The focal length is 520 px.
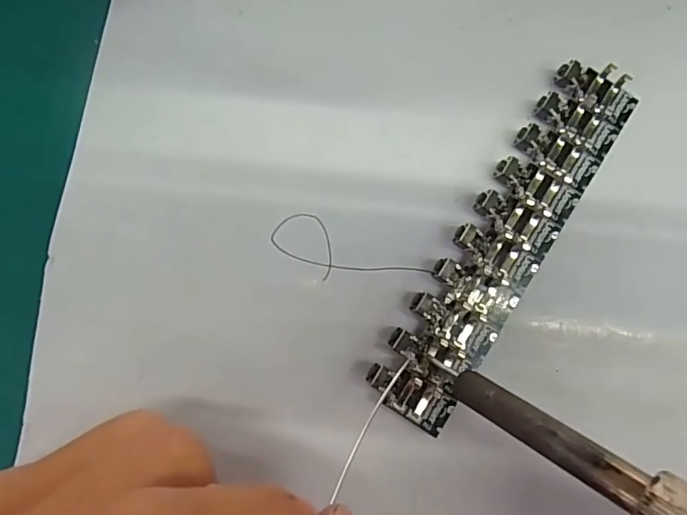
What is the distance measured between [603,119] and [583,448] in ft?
0.304

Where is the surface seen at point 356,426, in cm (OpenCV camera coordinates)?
(0.4, 4.5, 13.7)

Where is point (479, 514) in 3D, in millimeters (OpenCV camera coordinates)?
(35, 66, 132)

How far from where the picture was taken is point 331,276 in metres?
0.144

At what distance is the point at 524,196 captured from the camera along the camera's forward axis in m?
0.142

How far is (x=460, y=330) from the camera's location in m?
0.138

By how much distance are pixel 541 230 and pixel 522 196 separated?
1.1cm

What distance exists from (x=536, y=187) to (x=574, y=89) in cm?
3.1

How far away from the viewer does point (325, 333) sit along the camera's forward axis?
0.474 feet

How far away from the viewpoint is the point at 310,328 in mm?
145

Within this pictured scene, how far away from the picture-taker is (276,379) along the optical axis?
0.470 ft

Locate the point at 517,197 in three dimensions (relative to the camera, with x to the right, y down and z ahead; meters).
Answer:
(0.048, -0.017, 0.143)

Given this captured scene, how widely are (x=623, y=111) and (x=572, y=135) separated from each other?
0.057 feet

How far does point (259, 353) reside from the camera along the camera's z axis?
0.476 feet

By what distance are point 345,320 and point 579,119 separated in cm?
8.7

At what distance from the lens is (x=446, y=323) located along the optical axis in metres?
0.138

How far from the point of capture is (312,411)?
14.0 cm

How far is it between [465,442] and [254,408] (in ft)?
0.187
